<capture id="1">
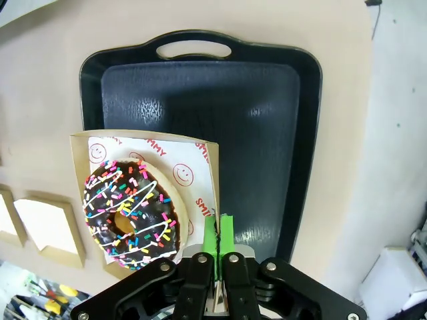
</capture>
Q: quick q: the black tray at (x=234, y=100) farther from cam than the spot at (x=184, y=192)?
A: yes
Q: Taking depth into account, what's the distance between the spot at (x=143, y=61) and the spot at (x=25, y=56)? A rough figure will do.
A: 222 mm
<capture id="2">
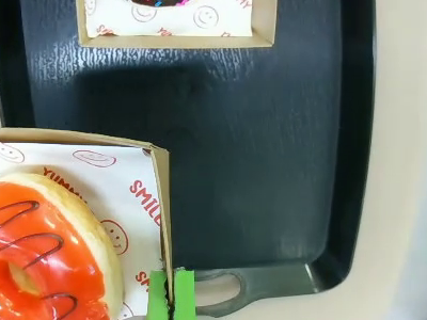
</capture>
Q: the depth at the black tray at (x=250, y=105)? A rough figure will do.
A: 304 mm
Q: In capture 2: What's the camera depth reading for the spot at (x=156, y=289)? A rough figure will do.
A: 128 mm
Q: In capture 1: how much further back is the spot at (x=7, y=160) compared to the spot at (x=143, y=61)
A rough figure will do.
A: 81 mm
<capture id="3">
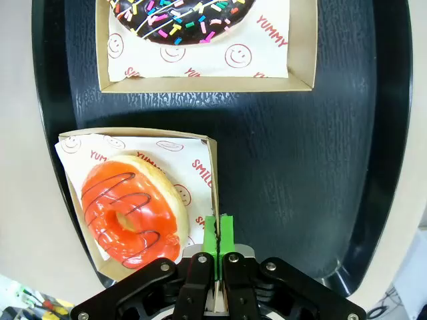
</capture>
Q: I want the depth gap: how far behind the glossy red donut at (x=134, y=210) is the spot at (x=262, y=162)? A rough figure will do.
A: 44 mm
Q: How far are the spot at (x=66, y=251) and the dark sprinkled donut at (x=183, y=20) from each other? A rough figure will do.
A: 306 mm
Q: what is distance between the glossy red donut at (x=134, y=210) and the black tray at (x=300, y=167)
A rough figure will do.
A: 129 mm
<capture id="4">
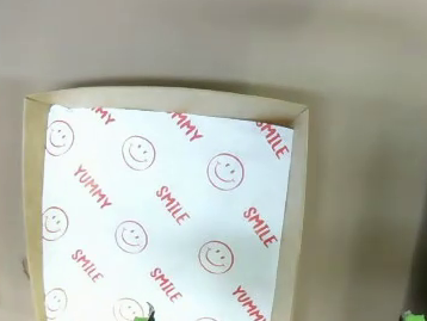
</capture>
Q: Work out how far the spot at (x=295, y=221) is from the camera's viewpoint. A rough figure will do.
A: 201 mm
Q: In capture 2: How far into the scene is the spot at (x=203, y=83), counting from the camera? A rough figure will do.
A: 295 mm
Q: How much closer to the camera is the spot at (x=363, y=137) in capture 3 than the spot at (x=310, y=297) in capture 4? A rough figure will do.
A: 36 mm
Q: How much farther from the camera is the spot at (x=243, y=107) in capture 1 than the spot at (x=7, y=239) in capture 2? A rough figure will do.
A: 149 mm
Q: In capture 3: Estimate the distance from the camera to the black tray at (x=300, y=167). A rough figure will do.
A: 185 mm
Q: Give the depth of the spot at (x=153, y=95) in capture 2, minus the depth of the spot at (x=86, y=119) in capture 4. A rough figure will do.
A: 76 mm
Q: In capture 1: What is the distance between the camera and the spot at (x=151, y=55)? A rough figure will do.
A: 254 mm
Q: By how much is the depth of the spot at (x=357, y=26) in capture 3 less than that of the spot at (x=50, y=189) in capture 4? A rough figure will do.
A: 94 mm
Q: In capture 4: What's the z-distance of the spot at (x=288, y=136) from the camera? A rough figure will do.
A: 196 mm
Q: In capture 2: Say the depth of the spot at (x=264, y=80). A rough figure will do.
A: 298 mm
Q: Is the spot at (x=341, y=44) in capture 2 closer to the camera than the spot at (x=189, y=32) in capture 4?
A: no
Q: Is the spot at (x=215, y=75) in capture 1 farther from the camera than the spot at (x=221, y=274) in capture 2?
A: no
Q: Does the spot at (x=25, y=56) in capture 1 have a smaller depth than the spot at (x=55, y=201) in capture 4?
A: no
